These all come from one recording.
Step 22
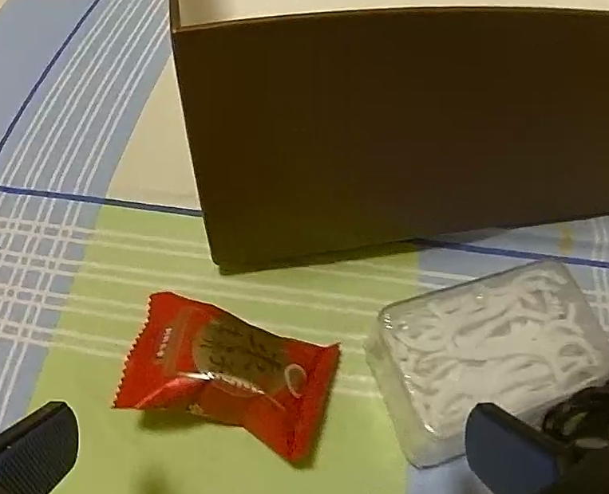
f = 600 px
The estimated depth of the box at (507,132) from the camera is 20.0 cm.
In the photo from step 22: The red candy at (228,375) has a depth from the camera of 19.0 cm.
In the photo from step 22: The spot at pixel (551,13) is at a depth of 15.6 cm.
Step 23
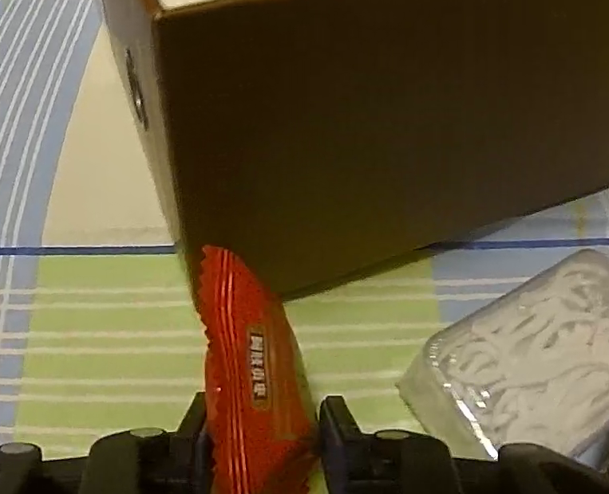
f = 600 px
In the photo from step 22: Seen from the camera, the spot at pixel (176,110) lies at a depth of 29.6 cm.
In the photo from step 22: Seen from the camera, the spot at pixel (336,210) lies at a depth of 22.1 cm.
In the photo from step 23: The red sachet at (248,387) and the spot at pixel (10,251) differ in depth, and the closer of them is the red sachet at (248,387).
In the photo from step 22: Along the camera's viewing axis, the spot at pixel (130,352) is 20.3 cm out.
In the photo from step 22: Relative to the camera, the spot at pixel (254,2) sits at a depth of 34.7 cm.
